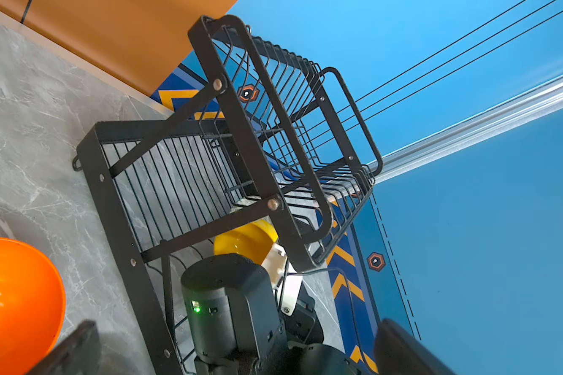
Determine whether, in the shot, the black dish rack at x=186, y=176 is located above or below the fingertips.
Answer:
above
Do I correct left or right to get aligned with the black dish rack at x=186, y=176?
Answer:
left
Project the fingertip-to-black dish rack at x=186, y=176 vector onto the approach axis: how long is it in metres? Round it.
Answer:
0.37 m
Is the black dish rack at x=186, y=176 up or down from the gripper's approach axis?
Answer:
down
